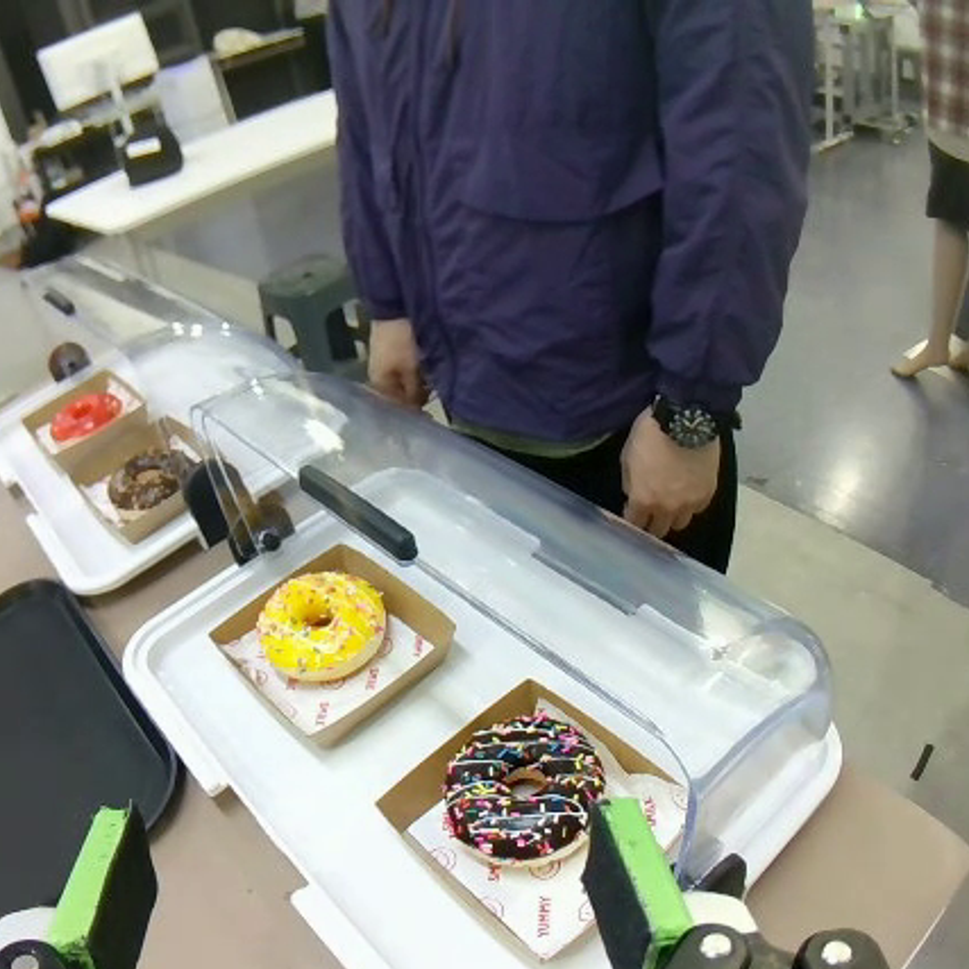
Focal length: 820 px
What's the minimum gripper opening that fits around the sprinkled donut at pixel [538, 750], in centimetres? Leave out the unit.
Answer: 9
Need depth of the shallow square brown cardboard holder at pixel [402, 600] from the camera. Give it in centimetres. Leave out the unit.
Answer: 61
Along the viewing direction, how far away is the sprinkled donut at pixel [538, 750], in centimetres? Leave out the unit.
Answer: 47
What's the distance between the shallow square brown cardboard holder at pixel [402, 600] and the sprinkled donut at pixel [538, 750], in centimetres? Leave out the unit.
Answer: 18
